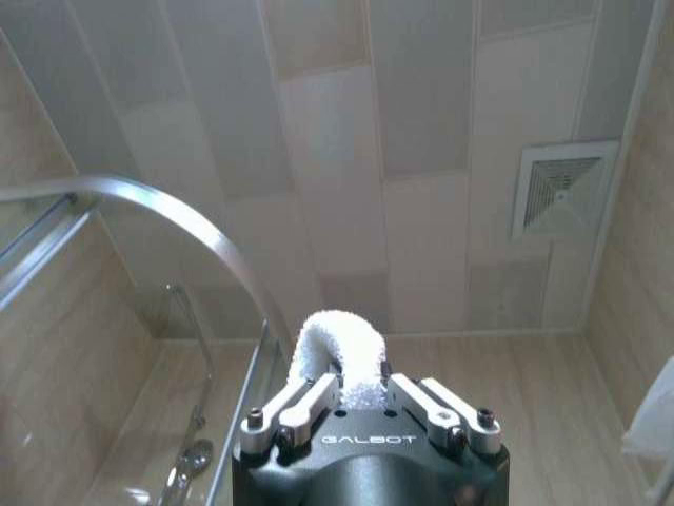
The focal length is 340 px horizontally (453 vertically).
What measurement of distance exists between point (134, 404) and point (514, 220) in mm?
1749

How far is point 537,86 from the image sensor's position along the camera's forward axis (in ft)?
3.42

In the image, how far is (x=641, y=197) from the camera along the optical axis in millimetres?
1034

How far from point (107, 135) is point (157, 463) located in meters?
0.99

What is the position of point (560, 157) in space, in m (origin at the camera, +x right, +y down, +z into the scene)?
(0.725, -0.243, 1.126)

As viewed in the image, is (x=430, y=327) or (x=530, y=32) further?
(x=430, y=327)

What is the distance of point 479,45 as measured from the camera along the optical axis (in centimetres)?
101.6

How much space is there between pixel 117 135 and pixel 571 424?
184.7 centimetres

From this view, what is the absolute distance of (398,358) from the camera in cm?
151.3

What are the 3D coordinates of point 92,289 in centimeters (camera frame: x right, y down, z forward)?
(-104.4, 10.4, 143.5)

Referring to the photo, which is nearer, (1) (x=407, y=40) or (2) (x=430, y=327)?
(1) (x=407, y=40)

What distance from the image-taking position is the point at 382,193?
1.27 metres

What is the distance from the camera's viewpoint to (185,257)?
1518mm

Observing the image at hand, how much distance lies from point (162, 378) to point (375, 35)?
1500 mm

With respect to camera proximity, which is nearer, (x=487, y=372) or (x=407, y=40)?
(x=407, y=40)

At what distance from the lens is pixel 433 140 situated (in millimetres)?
1160

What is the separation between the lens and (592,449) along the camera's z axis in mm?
1149

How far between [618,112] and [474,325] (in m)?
0.76

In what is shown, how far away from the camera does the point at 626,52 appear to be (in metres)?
0.98

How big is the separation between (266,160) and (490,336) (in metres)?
1.09

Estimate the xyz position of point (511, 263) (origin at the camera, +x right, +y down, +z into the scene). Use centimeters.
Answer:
(66.2, 1.9, 133.0)
